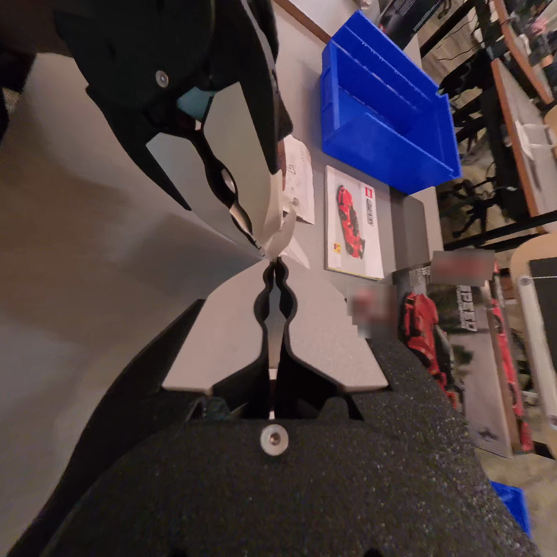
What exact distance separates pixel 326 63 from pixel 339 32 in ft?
0.167

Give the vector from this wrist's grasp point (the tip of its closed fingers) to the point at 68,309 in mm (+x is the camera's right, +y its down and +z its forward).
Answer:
(-191, 38, 70)

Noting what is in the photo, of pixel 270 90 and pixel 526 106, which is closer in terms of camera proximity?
pixel 270 90

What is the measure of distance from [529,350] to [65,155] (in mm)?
639

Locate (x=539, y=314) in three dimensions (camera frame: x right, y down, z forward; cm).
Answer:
(38.5, 5.4, 34.4)

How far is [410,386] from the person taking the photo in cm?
6.4

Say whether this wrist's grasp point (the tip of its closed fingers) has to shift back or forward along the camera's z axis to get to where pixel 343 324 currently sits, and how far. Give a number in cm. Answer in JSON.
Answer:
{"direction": "back", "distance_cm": 6.1}

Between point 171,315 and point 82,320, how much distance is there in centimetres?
7.5

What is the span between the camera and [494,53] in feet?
5.263

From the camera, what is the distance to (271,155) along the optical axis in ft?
0.382

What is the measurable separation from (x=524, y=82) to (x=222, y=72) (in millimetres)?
2780

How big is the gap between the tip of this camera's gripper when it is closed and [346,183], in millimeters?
365

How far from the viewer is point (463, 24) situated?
3.763 metres

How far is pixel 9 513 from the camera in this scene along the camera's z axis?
0.174m

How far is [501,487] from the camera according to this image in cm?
34.1

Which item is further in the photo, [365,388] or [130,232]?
[130,232]

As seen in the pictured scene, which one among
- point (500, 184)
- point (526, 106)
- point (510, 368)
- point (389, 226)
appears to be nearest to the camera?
point (510, 368)

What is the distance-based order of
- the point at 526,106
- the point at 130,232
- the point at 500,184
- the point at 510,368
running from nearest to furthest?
the point at 130,232 < the point at 510,368 < the point at 500,184 < the point at 526,106

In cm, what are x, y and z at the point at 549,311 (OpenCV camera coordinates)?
(39.3, 4.8, 34.0)

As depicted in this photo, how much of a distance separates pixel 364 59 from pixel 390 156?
0.205 meters

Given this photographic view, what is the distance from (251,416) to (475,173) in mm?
3659

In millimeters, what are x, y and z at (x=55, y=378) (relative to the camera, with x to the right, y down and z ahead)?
(-192, 86, 201)

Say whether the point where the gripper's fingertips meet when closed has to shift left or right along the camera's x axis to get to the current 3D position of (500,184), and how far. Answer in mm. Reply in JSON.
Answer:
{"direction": "right", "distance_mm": 1341}

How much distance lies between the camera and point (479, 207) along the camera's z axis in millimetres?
2096

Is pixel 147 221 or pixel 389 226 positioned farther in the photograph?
pixel 389 226

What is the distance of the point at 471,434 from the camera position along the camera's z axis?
0.308m

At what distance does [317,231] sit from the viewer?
386 millimetres
